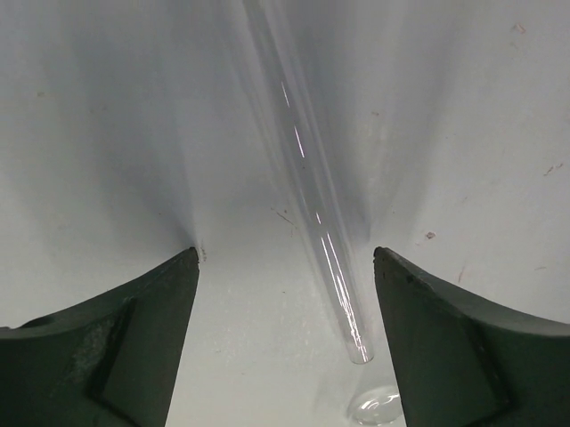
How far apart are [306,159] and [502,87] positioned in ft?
0.26

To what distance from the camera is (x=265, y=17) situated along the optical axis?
0.348ft

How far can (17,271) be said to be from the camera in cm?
14.3

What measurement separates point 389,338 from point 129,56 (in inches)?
5.03

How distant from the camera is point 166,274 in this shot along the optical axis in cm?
11.6

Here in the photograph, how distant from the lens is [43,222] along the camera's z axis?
0.13 metres

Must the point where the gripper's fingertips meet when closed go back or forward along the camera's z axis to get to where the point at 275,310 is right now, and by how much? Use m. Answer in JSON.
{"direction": "forward", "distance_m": 0.026}

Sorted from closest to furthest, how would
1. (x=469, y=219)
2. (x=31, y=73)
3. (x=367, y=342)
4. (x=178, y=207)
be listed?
1. (x=31, y=73)
2. (x=178, y=207)
3. (x=469, y=219)
4. (x=367, y=342)

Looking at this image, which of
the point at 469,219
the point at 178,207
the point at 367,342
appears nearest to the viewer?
the point at 178,207

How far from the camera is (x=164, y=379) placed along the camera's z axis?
11.1 centimetres

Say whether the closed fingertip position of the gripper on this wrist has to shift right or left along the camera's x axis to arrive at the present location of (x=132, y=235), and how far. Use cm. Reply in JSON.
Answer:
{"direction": "left", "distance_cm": 6.1}

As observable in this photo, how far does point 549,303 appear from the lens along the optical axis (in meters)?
0.20

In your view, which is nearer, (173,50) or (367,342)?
(173,50)

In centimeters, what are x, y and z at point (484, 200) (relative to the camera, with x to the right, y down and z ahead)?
(8.9, -0.7, 15.6)

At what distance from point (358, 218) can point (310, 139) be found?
0.04m

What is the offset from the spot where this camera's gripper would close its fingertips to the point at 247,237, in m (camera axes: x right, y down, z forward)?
(-0.016, -0.008, 0.000)

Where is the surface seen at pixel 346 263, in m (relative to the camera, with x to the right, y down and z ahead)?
(0.028, 0.022, 0.165)

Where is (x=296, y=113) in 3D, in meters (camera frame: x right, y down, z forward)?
(0.003, -0.037, 0.123)

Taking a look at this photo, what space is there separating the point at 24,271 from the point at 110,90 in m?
0.09

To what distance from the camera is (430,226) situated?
0.522 ft

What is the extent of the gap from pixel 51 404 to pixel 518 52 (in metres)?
0.17

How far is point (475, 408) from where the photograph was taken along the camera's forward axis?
71mm

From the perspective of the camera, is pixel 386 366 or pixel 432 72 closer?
pixel 432 72

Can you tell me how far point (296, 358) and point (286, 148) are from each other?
0.13 m

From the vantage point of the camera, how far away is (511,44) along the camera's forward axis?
12.1cm

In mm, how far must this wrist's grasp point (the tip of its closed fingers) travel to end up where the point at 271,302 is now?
34

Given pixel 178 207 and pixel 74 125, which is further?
pixel 178 207
